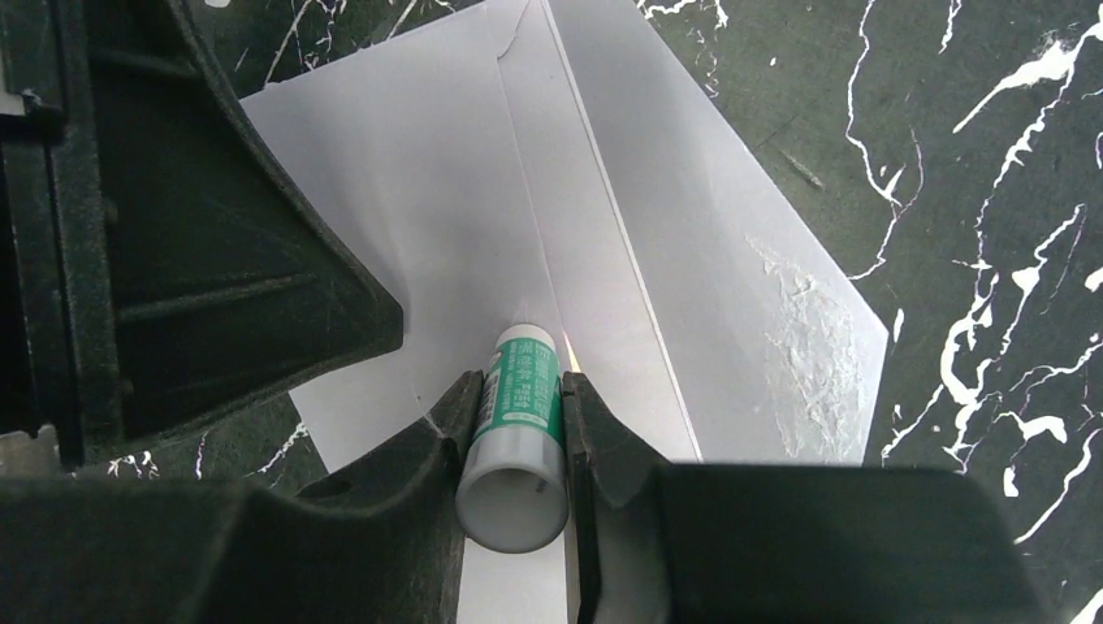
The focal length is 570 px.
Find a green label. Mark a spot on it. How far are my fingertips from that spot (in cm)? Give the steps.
Where the fingertips would meet: at (522, 384), depth: about 14.9 cm
Green label: at (522, 377), depth: about 12.7 cm
Ahead = object depth - fingertip depth = 12.7 - 14.9 = -2.2 cm
Right of the fingertips: about 0.1 cm
Down from the fingertips: about -0.4 cm
Straight-line distance = sqrt(ahead^2 + right^2 + down^2) = sqrt((-2.2)^2 + 0.1^2 + (-0.4)^2) = 2.2 cm
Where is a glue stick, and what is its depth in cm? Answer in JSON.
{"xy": [511, 494], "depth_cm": 10.2}
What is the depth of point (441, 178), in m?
0.155
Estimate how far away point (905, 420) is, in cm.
17.6
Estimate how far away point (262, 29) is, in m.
0.147
